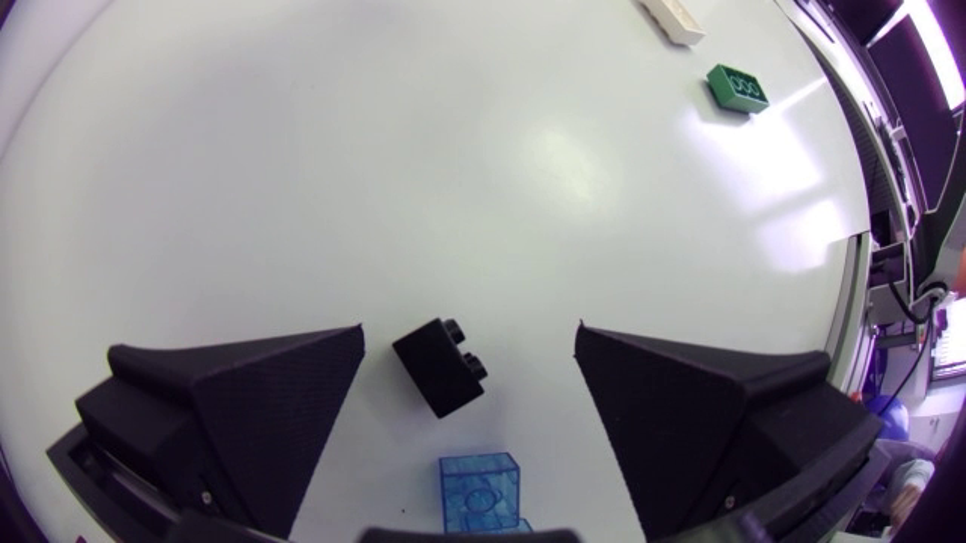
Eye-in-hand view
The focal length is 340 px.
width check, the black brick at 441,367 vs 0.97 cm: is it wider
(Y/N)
Y
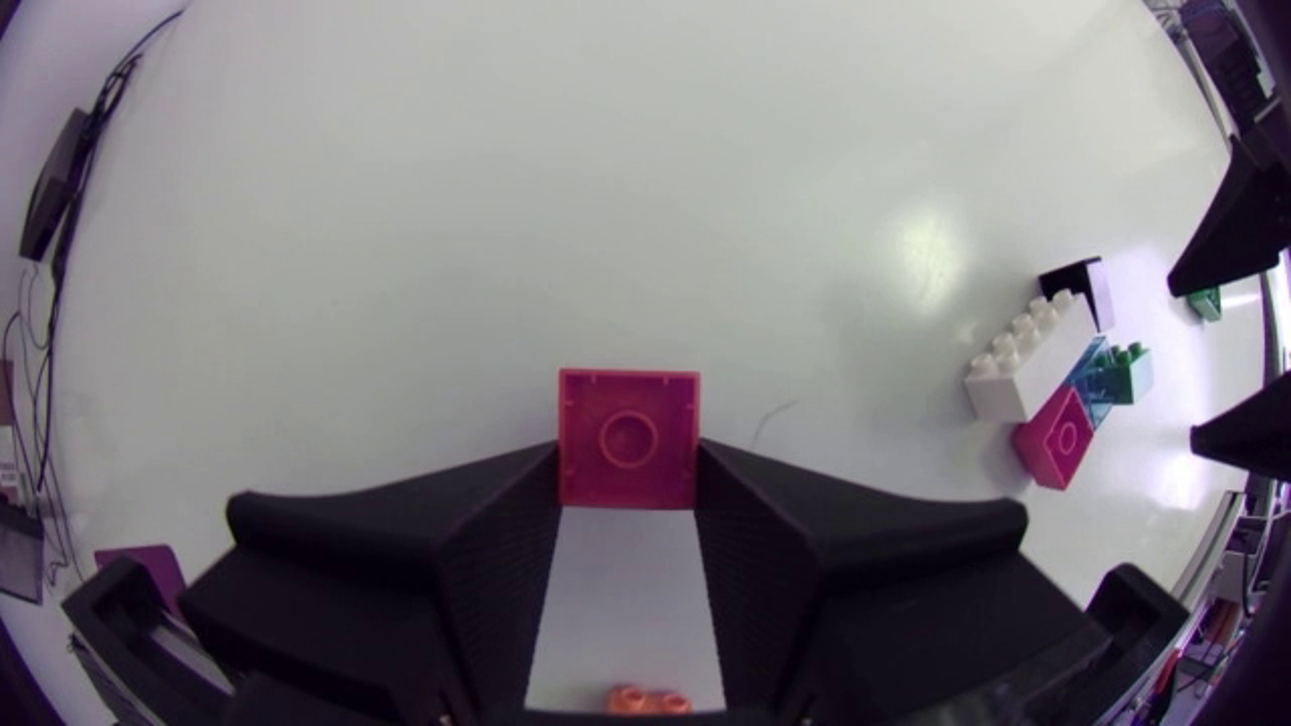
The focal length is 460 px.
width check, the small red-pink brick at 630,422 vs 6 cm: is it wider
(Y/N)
N
